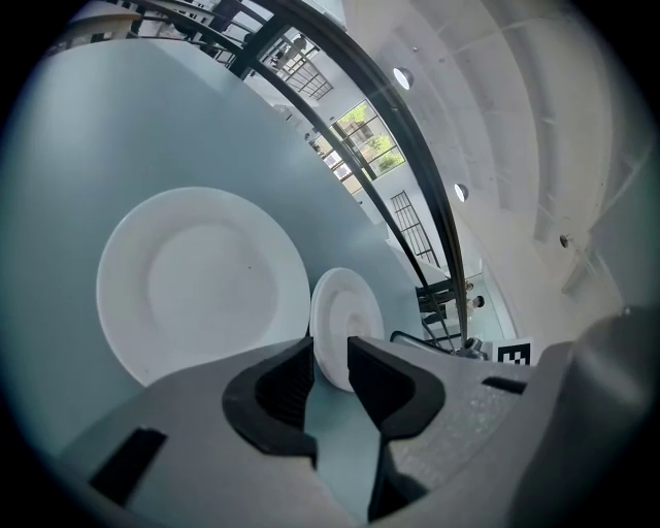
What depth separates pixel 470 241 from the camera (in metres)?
3.718

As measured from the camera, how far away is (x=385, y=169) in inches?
259.50

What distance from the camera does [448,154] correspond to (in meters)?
4.151

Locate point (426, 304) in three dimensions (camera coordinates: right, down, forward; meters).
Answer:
(2.423, 1.038, 3.568)

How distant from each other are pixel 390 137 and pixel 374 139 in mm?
707

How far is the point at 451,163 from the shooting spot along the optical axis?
4.317m

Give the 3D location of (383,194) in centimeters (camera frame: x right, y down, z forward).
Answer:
(261.5, -353.3, 731.0)

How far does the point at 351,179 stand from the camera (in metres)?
7.261

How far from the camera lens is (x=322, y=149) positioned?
6.361 metres

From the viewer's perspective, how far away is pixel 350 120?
5.290m

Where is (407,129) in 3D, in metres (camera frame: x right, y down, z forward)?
(0.225, -0.397, 0.347)

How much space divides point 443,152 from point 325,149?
5054 millimetres

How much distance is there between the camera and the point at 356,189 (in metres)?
7.509

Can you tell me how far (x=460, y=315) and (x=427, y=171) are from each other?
4.297 ft

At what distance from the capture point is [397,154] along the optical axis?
19.754 feet

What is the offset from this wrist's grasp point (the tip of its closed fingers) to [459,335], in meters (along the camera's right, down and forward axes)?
(1.612, 0.854, 1.439)

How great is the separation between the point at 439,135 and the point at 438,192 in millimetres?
6302

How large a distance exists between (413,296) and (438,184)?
1.494 ft

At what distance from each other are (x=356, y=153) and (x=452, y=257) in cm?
754.2
